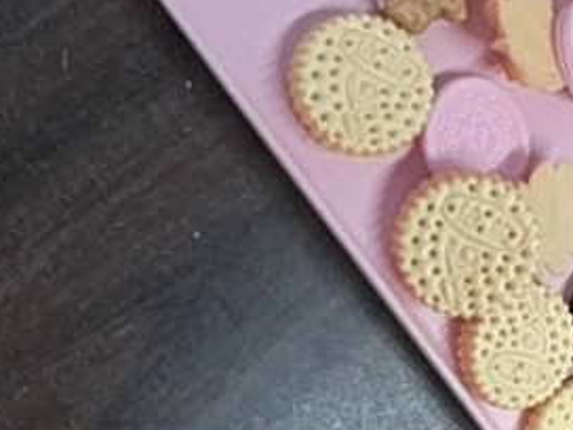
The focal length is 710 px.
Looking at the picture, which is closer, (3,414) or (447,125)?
(3,414)

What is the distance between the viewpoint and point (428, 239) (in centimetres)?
22.4

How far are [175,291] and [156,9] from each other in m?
0.09

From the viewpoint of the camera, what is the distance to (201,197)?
0.723 feet

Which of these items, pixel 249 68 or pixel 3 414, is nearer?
pixel 3 414

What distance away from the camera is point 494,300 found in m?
0.22

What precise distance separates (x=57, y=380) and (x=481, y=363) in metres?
0.14

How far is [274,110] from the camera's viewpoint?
0.22 m

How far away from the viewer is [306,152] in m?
0.23

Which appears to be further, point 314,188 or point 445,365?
point 445,365

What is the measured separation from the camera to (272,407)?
0.23 m

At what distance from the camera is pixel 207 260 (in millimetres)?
220

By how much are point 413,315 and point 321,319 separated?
0.03 m

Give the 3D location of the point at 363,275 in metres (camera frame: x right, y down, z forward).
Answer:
(0.026, 0.020, 0.235)

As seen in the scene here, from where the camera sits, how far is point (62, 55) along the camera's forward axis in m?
0.21

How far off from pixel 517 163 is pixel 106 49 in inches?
5.74

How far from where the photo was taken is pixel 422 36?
9.45 inches

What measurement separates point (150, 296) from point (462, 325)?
10.6cm

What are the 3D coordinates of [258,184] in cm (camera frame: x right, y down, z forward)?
(-0.9, -1.0, 22.6)

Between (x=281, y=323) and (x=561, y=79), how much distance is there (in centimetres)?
13.3

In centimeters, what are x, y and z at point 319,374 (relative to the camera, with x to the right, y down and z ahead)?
(1.0, 5.2, 23.0)
